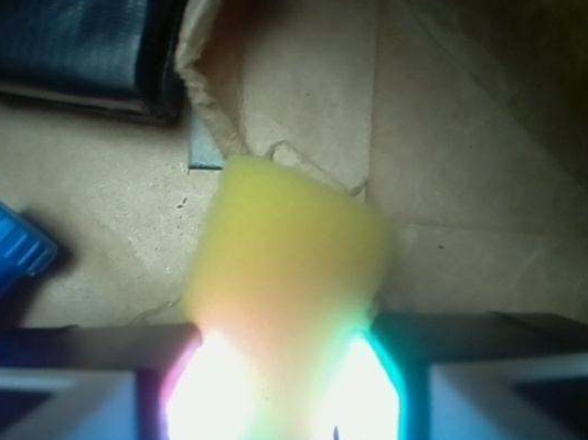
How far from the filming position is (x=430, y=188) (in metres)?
0.077

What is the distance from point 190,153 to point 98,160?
0.065 ft

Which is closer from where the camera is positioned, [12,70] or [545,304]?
[12,70]

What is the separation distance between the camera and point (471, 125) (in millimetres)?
78

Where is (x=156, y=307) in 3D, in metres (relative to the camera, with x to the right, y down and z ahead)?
(-0.029, 0.019, 0.075)

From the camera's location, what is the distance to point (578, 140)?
78 mm

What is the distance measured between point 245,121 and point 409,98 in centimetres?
3.5

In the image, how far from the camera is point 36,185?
0.073 meters

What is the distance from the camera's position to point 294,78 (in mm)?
76

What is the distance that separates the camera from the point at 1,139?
0.238 ft

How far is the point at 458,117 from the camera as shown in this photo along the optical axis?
7.8 cm

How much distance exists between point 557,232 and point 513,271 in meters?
0.013

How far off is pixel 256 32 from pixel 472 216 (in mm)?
59

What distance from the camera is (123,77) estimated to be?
0.183ft

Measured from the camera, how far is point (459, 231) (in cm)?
7.7

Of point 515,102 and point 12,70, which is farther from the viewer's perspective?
point 515,102

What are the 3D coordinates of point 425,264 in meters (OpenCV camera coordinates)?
(0.027, 0.009, 0.076)

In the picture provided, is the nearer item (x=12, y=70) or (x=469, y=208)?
(x=12, y=70)

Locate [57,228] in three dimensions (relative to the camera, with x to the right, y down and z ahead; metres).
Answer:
(-0.050, 0.002, 0.073)

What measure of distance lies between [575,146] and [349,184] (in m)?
0.051

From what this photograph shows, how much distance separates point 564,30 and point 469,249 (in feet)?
0.175
